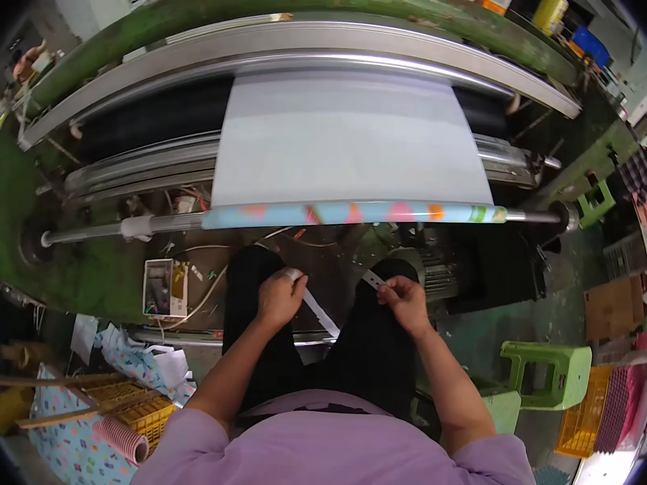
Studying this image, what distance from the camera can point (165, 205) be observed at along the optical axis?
94.3cm

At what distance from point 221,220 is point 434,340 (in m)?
0.370

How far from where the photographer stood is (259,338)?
1.253ft

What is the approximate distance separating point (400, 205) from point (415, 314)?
0.626 feet

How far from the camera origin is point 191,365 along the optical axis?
0.938 m

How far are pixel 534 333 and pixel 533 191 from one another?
108.9 centimetres

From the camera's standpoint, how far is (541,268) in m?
0.451

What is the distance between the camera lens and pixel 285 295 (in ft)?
1.358

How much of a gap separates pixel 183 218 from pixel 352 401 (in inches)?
14.66

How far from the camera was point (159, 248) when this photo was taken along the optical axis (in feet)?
3.012

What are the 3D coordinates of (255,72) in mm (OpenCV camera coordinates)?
(-133, -331, 391)

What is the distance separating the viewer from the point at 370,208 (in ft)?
1.042

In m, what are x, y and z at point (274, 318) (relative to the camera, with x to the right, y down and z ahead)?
(-0.082, 0.127, 0.400)

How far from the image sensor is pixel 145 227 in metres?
0.297

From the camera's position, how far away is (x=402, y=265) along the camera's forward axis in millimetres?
543

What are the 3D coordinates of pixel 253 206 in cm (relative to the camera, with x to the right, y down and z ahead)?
(-8.9, -4.6, 30.8)
